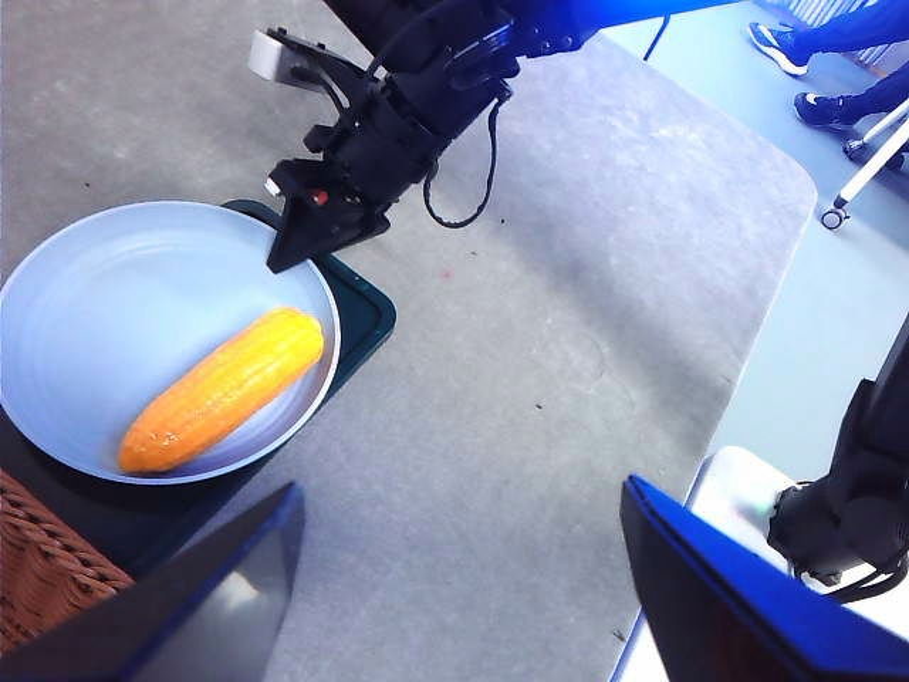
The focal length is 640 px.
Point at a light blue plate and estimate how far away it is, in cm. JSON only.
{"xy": [100, 283], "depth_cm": 44.5}
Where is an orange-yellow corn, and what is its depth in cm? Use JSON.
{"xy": [229, 388], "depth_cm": 39.1}
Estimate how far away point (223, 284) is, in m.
0.470
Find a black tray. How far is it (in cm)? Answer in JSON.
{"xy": [362, 304], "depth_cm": 49.8}
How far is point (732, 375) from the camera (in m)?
0.576
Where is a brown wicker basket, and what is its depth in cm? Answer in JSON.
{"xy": [36, 567], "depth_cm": 30.4}
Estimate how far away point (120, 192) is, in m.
0.497
